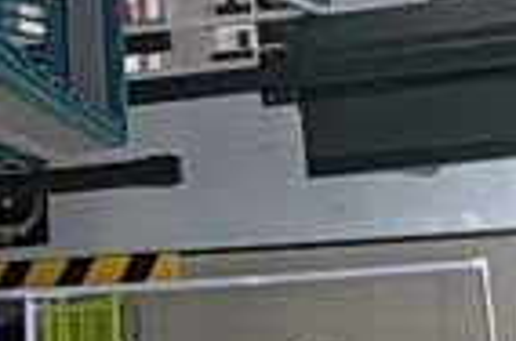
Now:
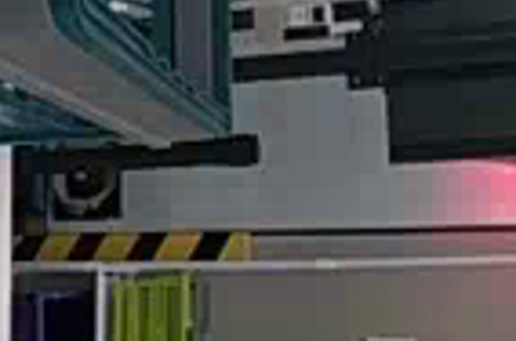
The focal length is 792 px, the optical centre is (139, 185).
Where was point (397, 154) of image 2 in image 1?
[314, 168]
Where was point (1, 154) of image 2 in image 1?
out of view
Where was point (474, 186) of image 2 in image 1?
[394, 198]
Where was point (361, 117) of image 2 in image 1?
[278, 133]
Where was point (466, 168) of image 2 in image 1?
[384, 181]
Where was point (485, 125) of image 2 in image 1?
[395, 137]
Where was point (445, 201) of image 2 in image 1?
[365, 213]
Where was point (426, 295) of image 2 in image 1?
[352, 306]
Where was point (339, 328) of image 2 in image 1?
out of view
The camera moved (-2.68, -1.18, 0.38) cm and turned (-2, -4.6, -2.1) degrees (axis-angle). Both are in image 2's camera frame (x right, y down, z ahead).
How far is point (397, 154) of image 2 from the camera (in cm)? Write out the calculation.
Same point in image 1: (314, 168)
Lens distortion: small
With the camera's turn undone = (314, 168) rotated by (2, 4.6, 2.1) degrees = (383, 147)
Disparity in x = 383 − 397 = -14 px
Pixels from centre = 383 − 139 = 244 px
Depth = (focal length × move right − pixels from centre × move ahead) ÷ disparity = (792 × (-2.68) − 244 × 0.38) ÷ (-14) = (-2122.56 − 92.72) ÷ (-14) = -2215.28 ÷ (-14) = 158.2 cm
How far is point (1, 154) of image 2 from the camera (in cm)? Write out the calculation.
Same point in image 1: out of view, so can't triangulate
Depth ≈ 76.9 cm
